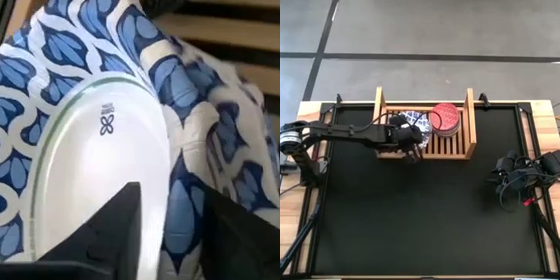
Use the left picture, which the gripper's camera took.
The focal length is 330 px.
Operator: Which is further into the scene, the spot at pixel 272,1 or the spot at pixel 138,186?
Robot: The spot at pixel 272,1
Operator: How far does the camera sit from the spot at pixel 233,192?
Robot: 11.1 cm
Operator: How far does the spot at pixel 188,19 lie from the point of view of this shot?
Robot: 21.6 cm
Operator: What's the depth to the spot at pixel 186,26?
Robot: 21.6 cm
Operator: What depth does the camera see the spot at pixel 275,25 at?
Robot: 19.3 cm
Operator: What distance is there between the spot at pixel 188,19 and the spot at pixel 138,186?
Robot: 15.2 cm
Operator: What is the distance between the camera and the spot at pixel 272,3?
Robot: 19.1 cm
